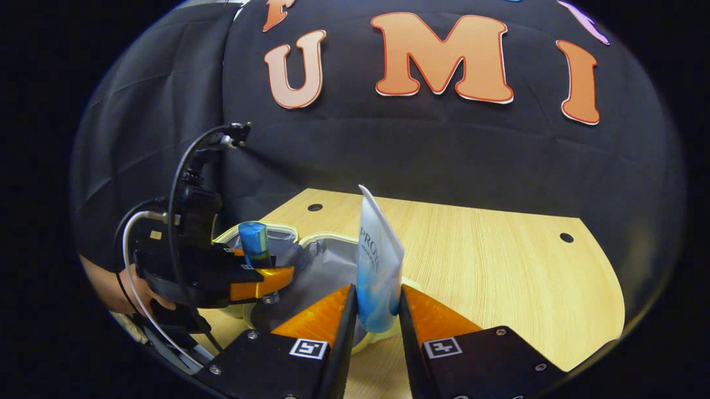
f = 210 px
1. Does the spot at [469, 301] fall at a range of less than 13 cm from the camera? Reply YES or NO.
NO
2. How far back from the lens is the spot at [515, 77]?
30.7 cm
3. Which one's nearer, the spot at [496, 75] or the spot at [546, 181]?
the spot at [496, 75]
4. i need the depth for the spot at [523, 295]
28.2 cm
